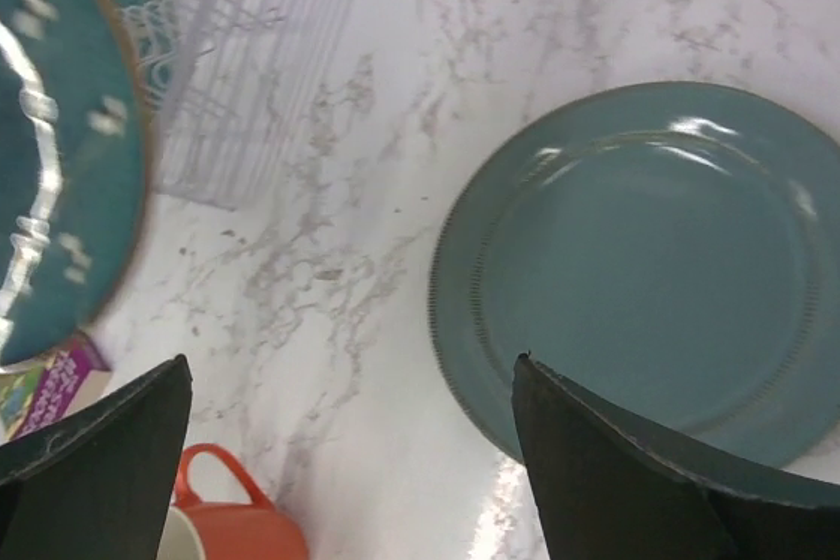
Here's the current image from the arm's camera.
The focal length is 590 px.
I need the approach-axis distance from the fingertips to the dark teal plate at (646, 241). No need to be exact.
0.14 m.

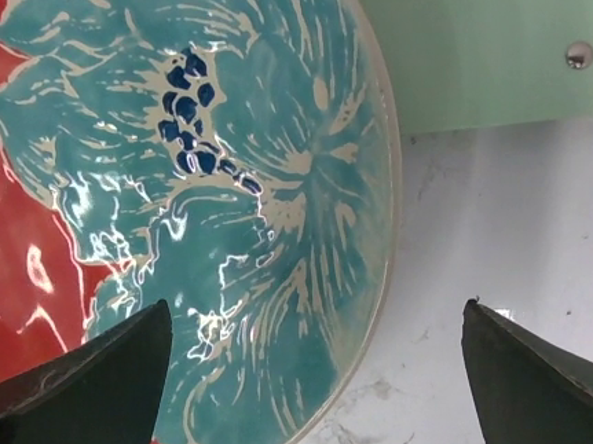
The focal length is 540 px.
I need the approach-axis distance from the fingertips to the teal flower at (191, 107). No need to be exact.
0.06 m.

